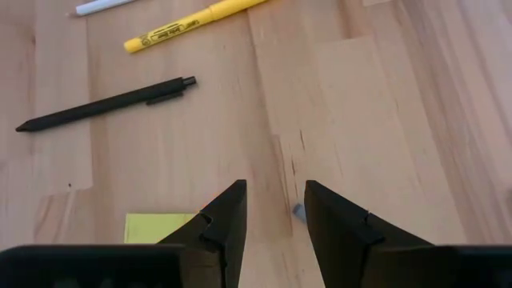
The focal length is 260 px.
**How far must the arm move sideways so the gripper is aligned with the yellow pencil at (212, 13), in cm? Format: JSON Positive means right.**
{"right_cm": -4.4}

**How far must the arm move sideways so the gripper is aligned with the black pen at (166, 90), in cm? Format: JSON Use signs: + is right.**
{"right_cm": -7.8}

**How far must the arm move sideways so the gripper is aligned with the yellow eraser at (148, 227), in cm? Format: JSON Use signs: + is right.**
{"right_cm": -8.3}

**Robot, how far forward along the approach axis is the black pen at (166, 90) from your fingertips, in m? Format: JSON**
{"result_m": 0.103}

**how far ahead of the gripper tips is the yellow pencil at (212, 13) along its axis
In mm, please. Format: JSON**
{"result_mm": 135}

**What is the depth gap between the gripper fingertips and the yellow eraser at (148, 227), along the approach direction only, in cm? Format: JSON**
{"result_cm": 5.0}

